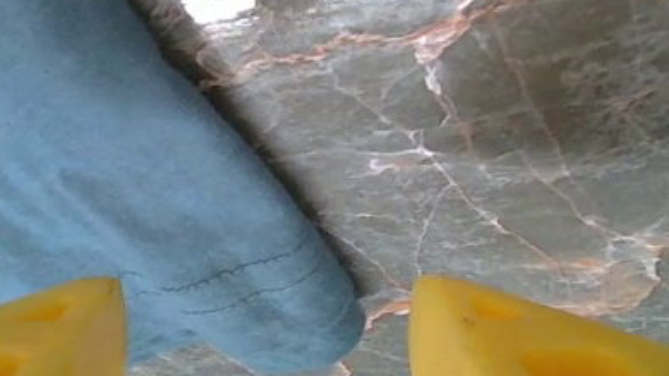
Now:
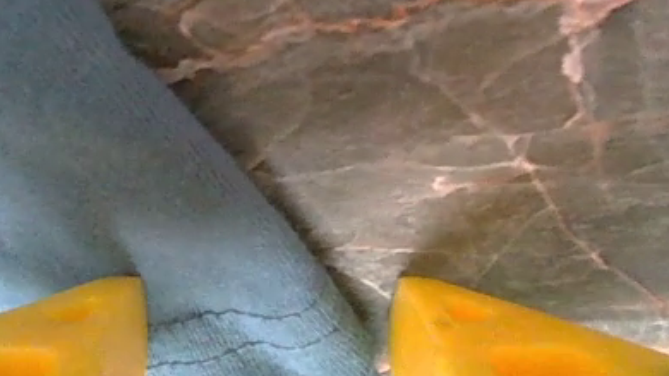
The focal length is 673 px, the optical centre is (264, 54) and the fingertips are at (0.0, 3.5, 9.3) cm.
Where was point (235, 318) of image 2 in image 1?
[245, 272]
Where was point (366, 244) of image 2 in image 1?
[337, 210]
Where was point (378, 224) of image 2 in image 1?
[341, 194]
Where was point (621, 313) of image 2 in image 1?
[532, 271]
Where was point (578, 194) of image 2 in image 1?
[467, 174]
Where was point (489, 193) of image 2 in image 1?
[408, 172]
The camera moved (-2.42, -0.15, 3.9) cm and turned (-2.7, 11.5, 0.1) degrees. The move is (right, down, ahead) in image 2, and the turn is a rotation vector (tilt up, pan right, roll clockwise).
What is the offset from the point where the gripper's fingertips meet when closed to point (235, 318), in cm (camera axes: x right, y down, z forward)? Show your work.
Same point in image 1: (245, 272)
Lens distortion: small
Corrected for the turn = (245, 272) rotated by (2.7, -11.5, -0.1) degrees = (109, 243)
Shift in x = 109 - 235 = -126 px
Pixels from centre = 109 - 264 = -155 px
Depth = (focal length × move right - pixels from centre × move ahead) / shift = (673 × (-2.42) - (-155) × 3.9) / (-126) = (-1628.66 - (-604.5)) / (-126) = -1024.16 / (-126) = 8.1 cm
Right of the camera = (x - centre x) × depth / focal length = (235 - 264) × 8.1 / 673 = -0.3 cm
Down from the camera = (y - centre y) × depth / focal length = (318 - 54) × 8.1 / 673 = 3.2 cm
Offset = (right, down, depth) - fingertips = (-0.3, 3.2, 8.1) - (0.0, 3.5, 9.3) = (-0.3, -0.3, -1.2) cm
Between the fingers? yes
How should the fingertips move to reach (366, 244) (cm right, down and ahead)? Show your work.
Same point in image 1: (337, 210)
Lens distortion: small
Corrected for the turn = (337, 210) rotated by (2.7, -11.5, -0.1) degrees = (202, 177)
Shift in x = 202 - 366 = -164 px
Pixels from centre = 202 - 264 = -62 px
Depth = (focal length × move right - pixels from centre × move ahead) / shift = (673 × (-2.42) - (-62) × 3.9) / (-164) = (-1628.66 - (-241.8)) / (-164) = -1386.86 / (-164) = 8.5 cm
Right of the camera = (x - centre x) × depth / focal length = (366 - 264) × 8.5 / 673 = 1.3 cm
Down from the camera = (y - centre y) × depth / focal length = (244 - 54) × 8.5 / 673 = 2.4 cm
Offset = (right, down, depth) - fingertips = (1.3, 2.4, 8.5) - (0.0, 3.5, 9.3) = (1.3, -1.1, -0.8) cm
Between the fingers? maybe
